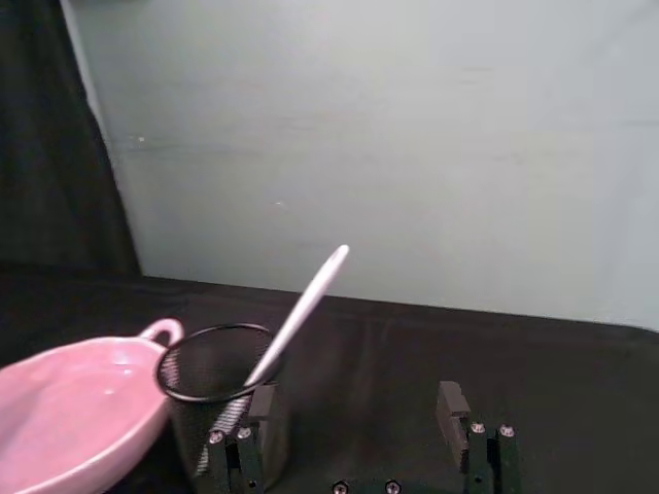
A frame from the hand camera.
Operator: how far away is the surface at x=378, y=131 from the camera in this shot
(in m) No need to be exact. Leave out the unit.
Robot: 0.75
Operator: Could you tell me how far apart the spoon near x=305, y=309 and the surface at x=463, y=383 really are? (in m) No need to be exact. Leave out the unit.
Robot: 0.21
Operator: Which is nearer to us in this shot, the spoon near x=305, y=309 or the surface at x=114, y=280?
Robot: spoon near x=305, y=309
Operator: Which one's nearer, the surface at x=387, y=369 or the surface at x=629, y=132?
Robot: surface at x=387, y=369
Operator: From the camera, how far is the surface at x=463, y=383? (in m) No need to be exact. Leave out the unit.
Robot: 0.39
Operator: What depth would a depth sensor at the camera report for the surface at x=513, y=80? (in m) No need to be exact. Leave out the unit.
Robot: 0.66
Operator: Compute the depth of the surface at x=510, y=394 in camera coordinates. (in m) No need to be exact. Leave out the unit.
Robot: 0.38
